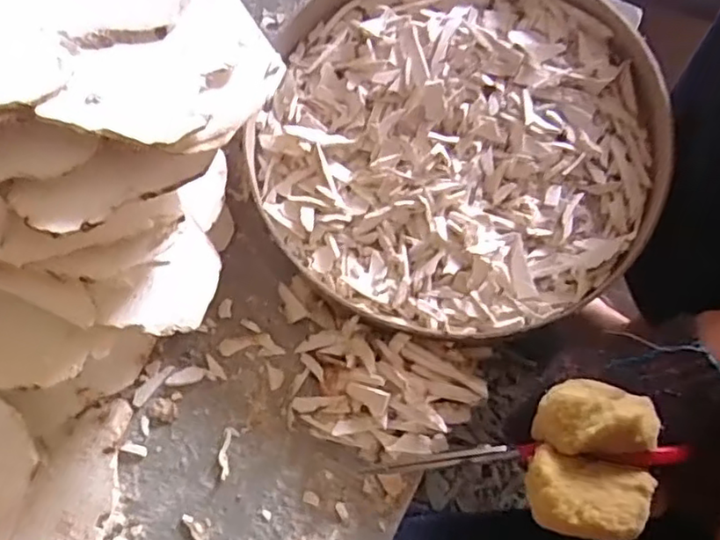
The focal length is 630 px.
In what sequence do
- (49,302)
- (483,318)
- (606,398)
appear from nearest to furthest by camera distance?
(606,398)
(49,302)
(483,318)

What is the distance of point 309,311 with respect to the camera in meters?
0.46

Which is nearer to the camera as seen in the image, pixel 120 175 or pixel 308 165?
pixel 120 175

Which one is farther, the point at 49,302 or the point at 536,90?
the point at 536,90

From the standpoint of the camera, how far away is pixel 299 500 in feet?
1.43

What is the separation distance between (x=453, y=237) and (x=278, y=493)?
215 millimetres

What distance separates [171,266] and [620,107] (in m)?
0.34

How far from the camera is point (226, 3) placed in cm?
36.5

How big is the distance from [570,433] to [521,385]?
1.667ft

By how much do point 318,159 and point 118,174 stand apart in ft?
0.53

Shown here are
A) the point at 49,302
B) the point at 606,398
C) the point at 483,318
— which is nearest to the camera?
the point at 606,398

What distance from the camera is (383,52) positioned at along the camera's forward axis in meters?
0.47

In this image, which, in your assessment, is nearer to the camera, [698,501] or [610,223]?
[698,501]

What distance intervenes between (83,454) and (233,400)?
10.5cm

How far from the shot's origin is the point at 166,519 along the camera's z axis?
435 millimetres

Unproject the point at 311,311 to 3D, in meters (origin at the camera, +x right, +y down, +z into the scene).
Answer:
(-0.035, 0.030, 0.462)

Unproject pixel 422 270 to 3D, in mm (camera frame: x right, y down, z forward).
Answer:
(44, 0, 444)

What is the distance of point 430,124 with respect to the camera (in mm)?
465

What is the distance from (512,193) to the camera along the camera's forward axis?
0.46 m

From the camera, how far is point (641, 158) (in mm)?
462

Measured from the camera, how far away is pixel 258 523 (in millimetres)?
433

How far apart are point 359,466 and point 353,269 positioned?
0.14 m

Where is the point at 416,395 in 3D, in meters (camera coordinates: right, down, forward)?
(0.037, 0.082, 0.420)
